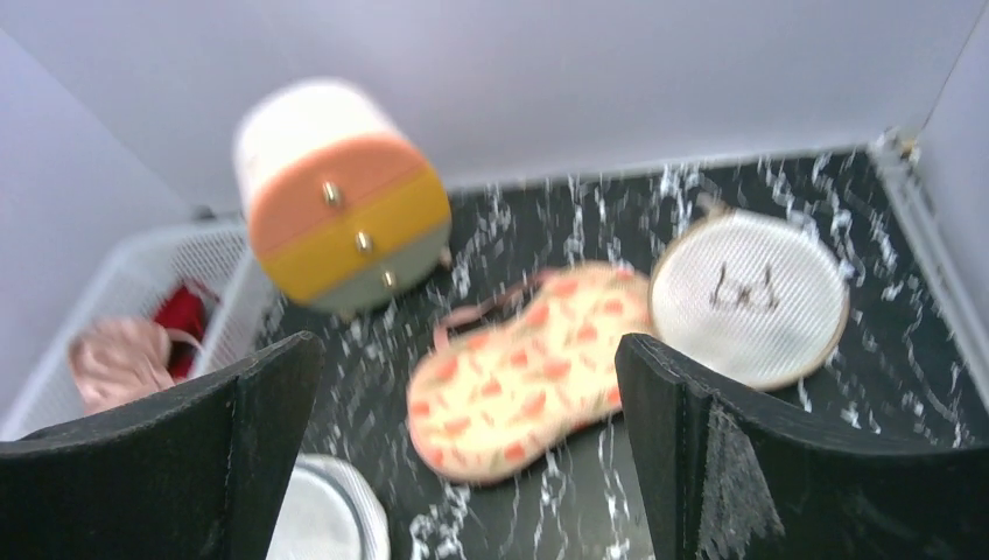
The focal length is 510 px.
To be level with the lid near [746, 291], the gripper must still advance 19.4cm.
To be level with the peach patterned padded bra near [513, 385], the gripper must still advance 17.6cm.
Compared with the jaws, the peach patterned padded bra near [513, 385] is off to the right.
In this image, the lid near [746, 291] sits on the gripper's right.
